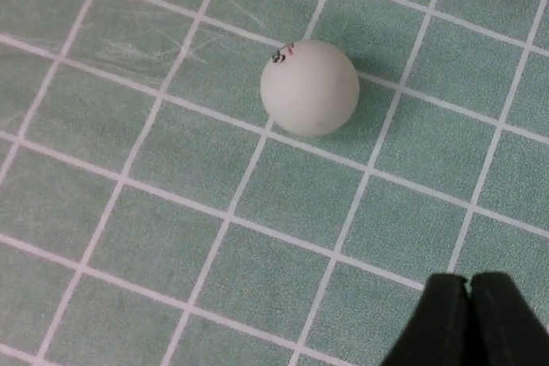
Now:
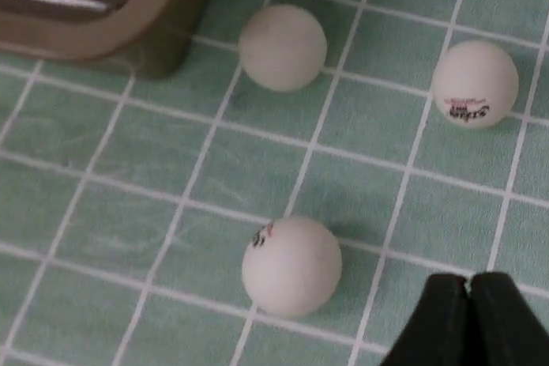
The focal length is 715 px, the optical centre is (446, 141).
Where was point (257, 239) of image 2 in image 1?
[278, 56]
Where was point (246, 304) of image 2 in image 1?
[261, 122]
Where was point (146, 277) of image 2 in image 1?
[160, 85]
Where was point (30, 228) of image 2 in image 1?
[41, 27]
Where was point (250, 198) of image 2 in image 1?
[267, 21]
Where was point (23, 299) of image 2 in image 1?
[33, 97]
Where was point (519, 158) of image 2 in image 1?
[543, 11]
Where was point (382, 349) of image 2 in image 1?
[390, 180]
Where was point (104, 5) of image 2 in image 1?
out of view
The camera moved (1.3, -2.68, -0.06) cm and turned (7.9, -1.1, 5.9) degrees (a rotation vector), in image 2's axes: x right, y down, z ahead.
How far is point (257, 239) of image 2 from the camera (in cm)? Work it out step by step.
Match in image 1: (278, 56)
Lens distortion: small
Without the rotation = (278, 56) rotated by (-7.9, 1.1, -5.9) degrees = (291, 172)
Parallax in y = 172 - 239 = -67 px
Pixels from centre = 172 - 141 = 31 px
Depth = (focal length * move down - pixels from centre * move ahead) / parallax = (715 * (-2.68) - 31 * (-0.06)) / (-67) = (-1916.2 - (-1.86)) / (-67) = -1914.34 / (-67) = 28.6 cm
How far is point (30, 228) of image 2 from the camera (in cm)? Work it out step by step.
Match in image 1: (41, 27)
Lens distortion: small
Without the rotation = (41, 27) rotated by (-7.9, 1.1, -5.9) degrees = (58, 168)
Parallax in y = 168 - 228 = -60 px
Pixels from centre = 168 - 141 = 27 px
Depth = (focal length * move down - pixels from centre * move ahead) / parallax = (715 * (-2.68) - 27 * (-0.06)) / (-60) = (-1916.2 - (-1.62)) / (-60) = -1914.58 / (-60) = 31.9 cm
